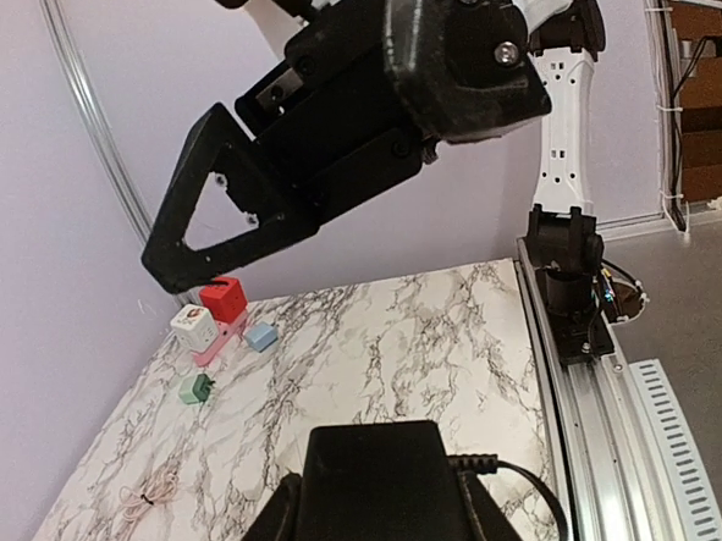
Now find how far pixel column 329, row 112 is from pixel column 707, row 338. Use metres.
Best guess: 0.495 metres.
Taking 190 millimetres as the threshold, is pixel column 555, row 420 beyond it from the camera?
yes
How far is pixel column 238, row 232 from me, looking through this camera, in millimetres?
Roughly 799 millimetres.
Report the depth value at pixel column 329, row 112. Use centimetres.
The depth is 14.9 centimetres.
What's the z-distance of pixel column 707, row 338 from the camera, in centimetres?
About 36.5 centimetres from the camera.
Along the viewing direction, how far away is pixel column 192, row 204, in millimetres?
Estimated at 123 millimetres.
